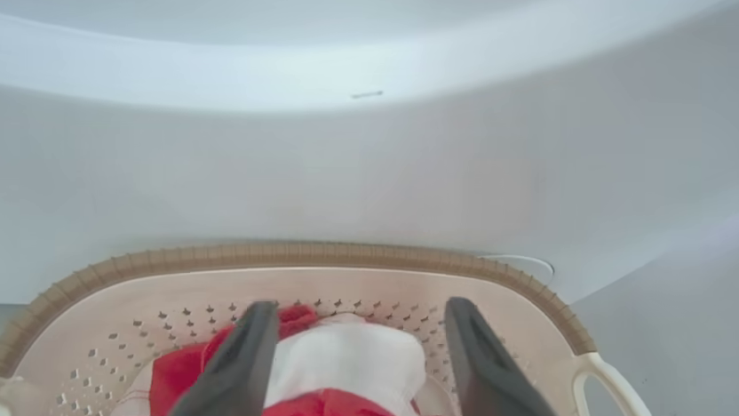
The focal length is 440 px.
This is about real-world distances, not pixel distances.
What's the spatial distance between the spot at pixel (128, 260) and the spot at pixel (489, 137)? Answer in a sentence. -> I'd say 19.1cm.
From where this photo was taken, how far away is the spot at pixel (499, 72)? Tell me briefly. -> 16.7cm, roughly.
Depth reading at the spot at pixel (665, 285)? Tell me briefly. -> Roughly 51.6cm.
